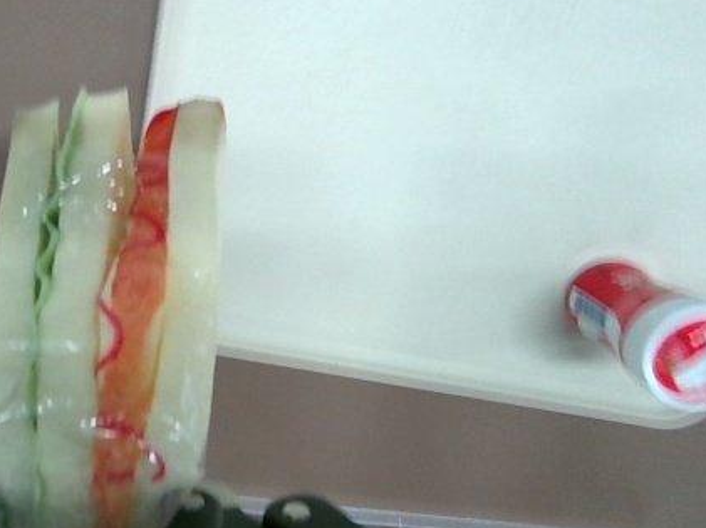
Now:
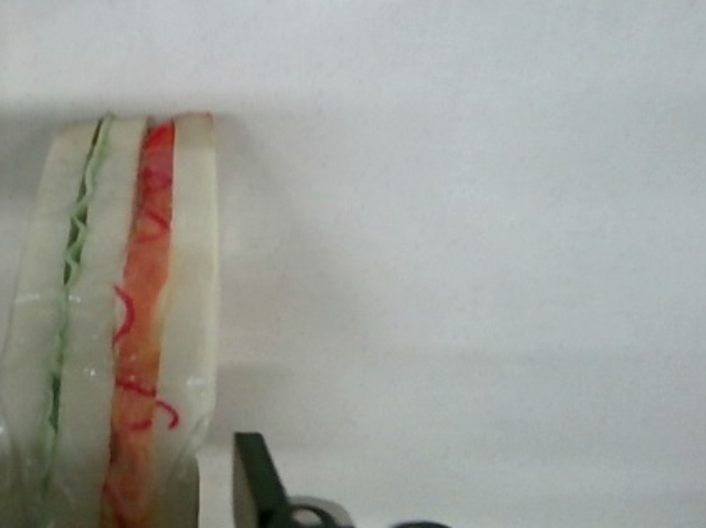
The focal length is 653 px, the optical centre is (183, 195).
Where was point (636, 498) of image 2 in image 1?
[499, 277]
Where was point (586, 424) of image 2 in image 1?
[475, 235]
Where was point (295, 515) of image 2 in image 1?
on the gripper
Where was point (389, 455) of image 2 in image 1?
[373, 249]
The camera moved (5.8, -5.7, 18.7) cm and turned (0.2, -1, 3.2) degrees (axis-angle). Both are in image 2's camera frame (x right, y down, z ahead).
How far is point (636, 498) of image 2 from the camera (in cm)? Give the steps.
In image 1: (499, 277)
Lens distortion: small
With the camera's turn undone = (499, 277) rotated by (-0.2, 1, -3.2) degrees = (518, 262)
Disparity in y = 262 - 498 = -236 px
Pixels from centre = 262 - 195 = 67 px
Depth = (focal length * move down - pixels from centre * move ahead) / disparity = (653 * (-5.7) - 67 * 18.7) / (-236) = (-3722.1 - 1252.9) / (-236) = -4975 / (-236) = 21.1 cm
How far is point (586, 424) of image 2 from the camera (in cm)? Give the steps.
In image 1: (475, 235)
Lens distortion: small
With the camera's turn undone = (475, 235) rotated by (-0.2, 1, -3.2) degrees = (491, 221)
Disparity in y = 221 - 424 = -203 px
Pixels from centre = 221 - 195 = 26 px
Depth = (focal length * move down - pixels from centre * move ahead) / disparity = (653 * (-5.7) - 26 * 18.7) / (-203) = (-3722.1 - 486.2) / (-203) = -4208.3 / (-203) = 20.7 cm
